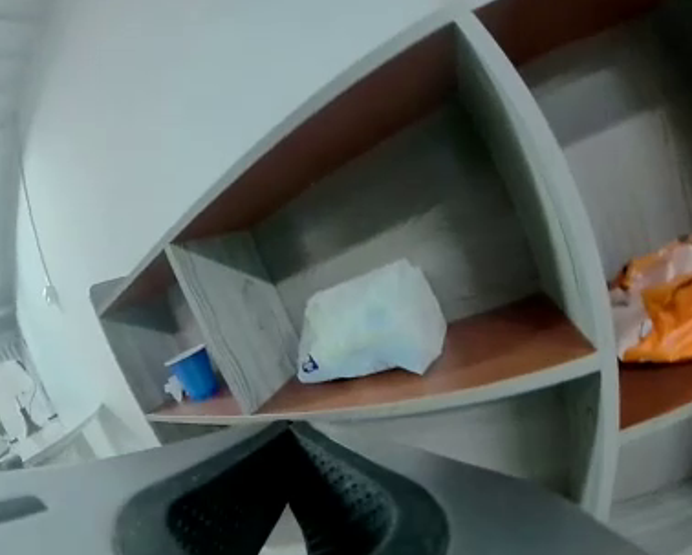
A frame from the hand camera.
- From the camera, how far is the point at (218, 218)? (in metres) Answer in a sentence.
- From the viewpoint of this photo, the point at (218, 218) is 0.27 metres away.
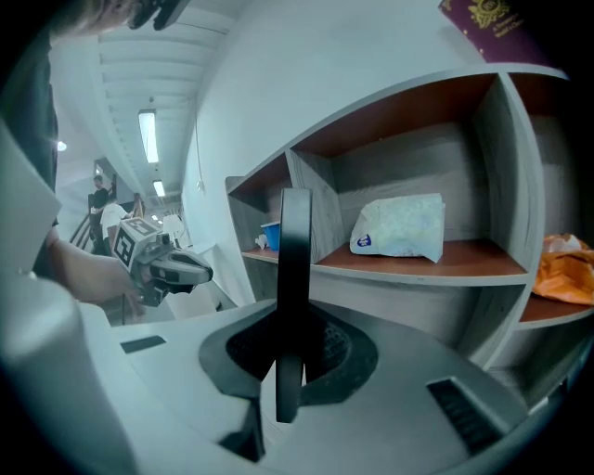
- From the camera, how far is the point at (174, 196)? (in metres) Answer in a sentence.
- From the viewpoint of this photo, the point at (174, 196) is 3.97 metres away.
